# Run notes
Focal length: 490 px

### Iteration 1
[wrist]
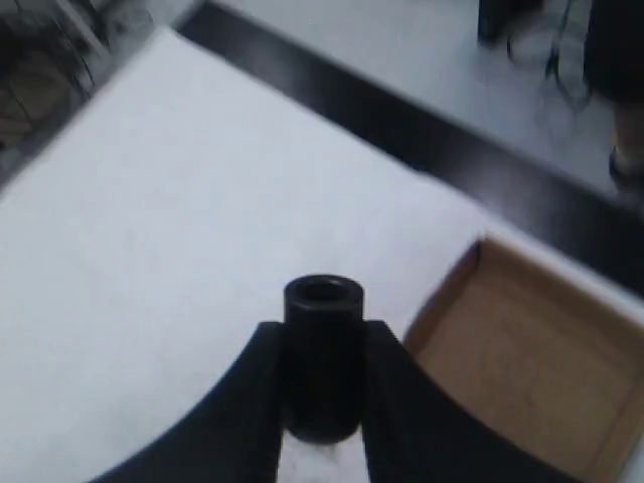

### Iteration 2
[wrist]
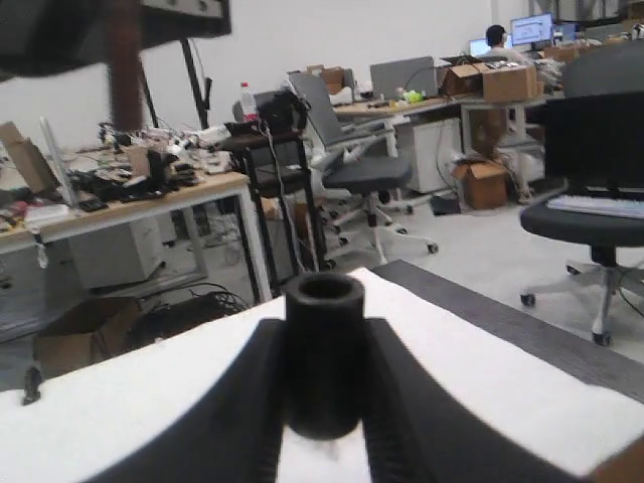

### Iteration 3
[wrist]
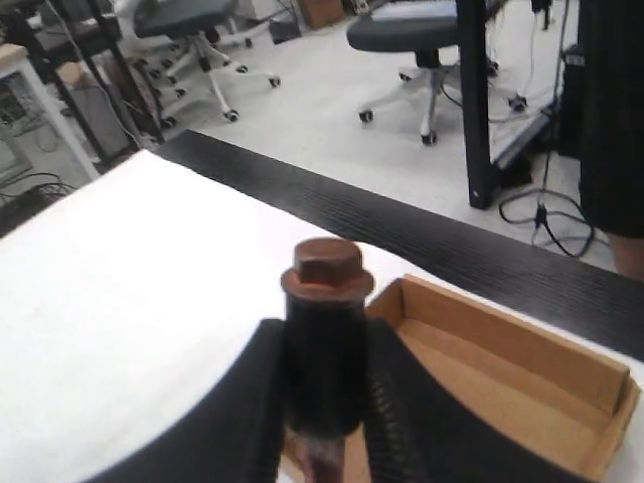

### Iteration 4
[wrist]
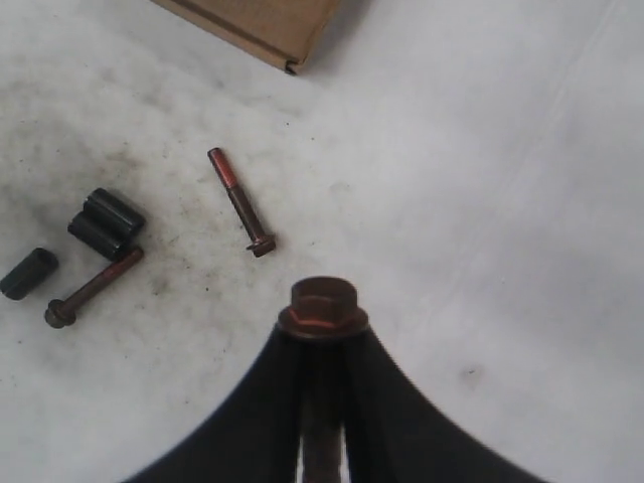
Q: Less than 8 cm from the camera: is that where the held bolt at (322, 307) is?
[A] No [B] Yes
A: A
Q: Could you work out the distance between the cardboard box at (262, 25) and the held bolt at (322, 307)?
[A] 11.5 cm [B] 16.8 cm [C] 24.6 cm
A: C
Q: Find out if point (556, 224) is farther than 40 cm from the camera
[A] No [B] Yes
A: A
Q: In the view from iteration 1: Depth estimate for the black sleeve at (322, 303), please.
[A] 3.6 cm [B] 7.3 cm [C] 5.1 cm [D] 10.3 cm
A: D
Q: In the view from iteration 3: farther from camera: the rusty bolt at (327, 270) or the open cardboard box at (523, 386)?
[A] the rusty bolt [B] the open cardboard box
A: B
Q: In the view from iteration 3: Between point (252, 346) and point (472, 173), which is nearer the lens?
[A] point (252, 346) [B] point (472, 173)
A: A
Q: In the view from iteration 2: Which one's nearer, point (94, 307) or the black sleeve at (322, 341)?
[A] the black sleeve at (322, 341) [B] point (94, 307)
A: A
